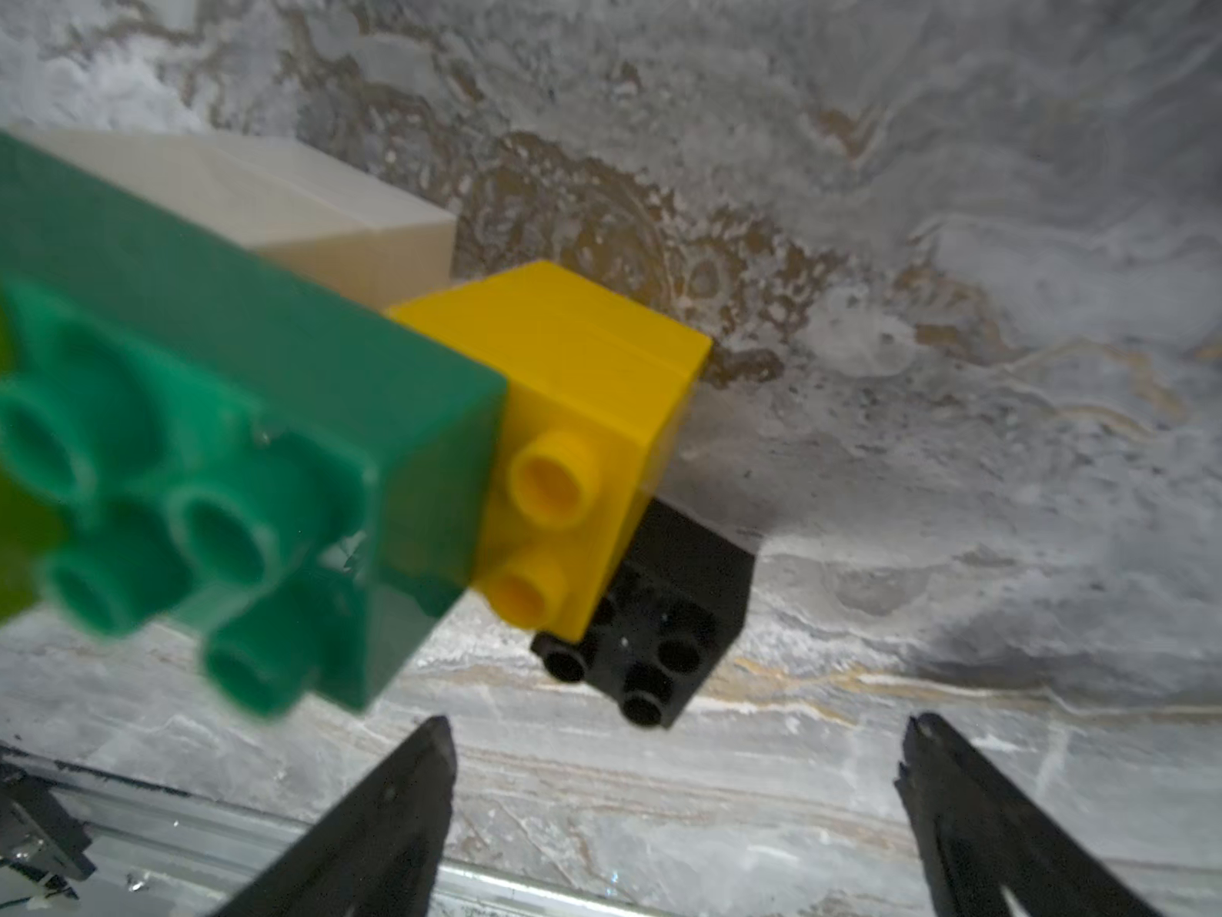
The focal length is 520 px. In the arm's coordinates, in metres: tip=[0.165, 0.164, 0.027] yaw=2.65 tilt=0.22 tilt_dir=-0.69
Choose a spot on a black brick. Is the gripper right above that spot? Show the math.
Black brick: pixel (659, 632)
Spot straight below the gripper: (694, 730)
Offset right in the picture ≈ -0.006 m
Offset up in the picture ≈ 0.023 m
Picture right, in the arm's axes = (cos(yaw), sin(yaw)) = (cos(2.65), sin(2.65)) = (-0.882, 0.472)
Picture up, in the arm's axes = (-sin(yaw), cos(yaw)) = (-0.472, -0.882)
Move = offset right × picture right + offset up × picture up = -0.006 × (-0.882, 0.472) + 0.023 × (-0.472, -0.882) = (-0.006, -0.023) m
New position = tip + move = (0.165, 0.164) + (-0.006, -0.023) = (0.159, 0.141) m
Distance to move = √((-0.006)² + (-0.023)²) = 0.024 m
Lined up (within 0.02 m)? 0.024 ≥ 0.02, so no
